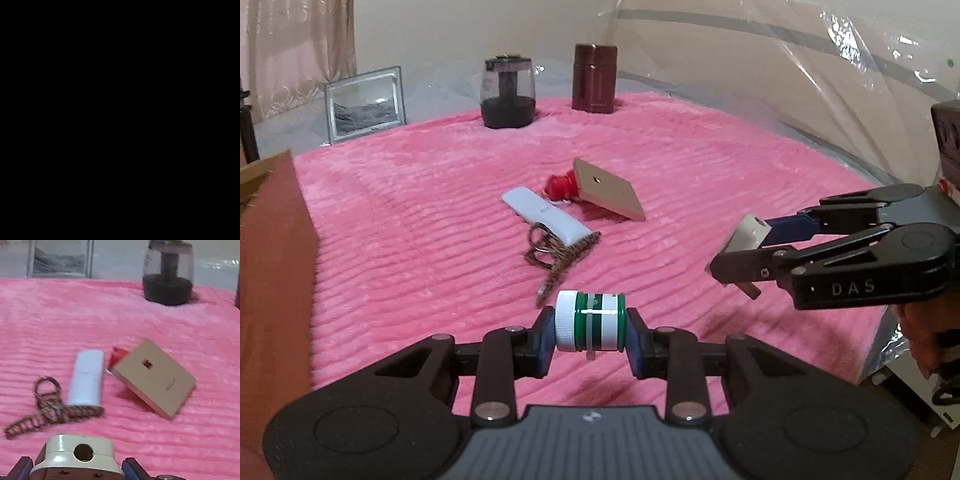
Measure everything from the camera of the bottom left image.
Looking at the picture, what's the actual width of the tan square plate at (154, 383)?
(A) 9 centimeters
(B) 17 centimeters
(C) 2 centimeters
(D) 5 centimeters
(A)
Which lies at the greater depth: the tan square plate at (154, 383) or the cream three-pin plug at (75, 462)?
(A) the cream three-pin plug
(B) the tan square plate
(B)
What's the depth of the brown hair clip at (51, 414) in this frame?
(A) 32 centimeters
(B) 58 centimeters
(A)
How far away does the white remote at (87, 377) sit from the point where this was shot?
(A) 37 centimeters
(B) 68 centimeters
(A)
